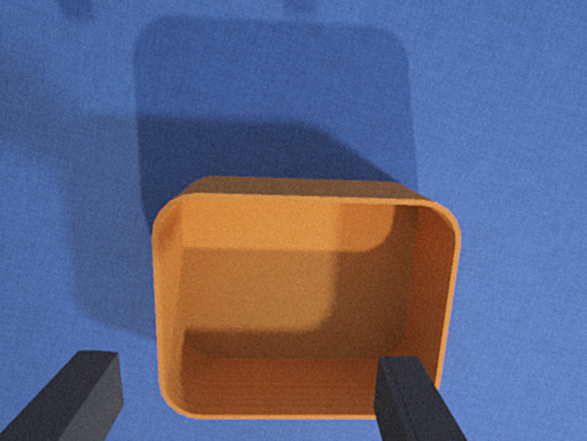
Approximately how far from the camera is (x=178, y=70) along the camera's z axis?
0.173 m

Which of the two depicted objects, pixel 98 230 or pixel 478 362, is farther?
pixel 478 362

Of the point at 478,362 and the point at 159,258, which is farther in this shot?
the point at 478,362

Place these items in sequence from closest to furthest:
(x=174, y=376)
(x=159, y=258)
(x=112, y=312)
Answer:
(x=159, y=258) → (x=174, y=376) → (x=112, y=312)

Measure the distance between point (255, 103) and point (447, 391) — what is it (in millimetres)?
183

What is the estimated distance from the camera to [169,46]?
0.560ft

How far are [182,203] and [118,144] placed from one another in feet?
0.127

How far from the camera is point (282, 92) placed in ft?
0.582

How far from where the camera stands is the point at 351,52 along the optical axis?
6.88 inches

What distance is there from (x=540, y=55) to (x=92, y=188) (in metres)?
0.211

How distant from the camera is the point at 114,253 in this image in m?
0.192

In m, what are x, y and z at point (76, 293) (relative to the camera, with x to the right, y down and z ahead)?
(-0.106, 0.036, 0.196)

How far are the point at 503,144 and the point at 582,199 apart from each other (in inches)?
2.01

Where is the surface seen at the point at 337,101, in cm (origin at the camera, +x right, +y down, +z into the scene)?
(2.0, -5.3, 18.0)

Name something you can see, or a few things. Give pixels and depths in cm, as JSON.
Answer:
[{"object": "tray", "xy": [297, 294], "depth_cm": 19.9}]

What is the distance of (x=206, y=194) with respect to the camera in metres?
0.143

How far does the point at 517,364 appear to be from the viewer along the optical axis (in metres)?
0.218

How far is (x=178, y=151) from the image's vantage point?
0.182 m
